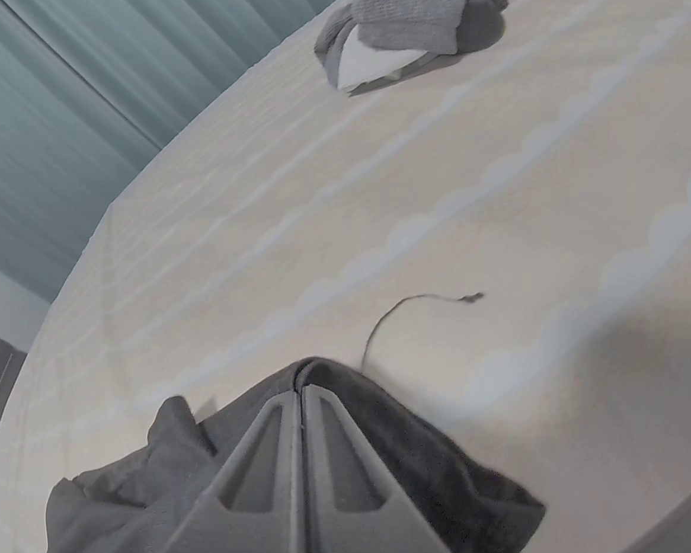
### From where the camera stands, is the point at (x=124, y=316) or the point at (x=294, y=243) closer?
The point at (x=294, y=243).

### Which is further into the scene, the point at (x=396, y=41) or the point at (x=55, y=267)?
The point at (x=55, y=267).

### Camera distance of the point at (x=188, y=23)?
~92.2 cm.

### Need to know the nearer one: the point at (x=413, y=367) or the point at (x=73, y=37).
The point at (x=413, y=367).

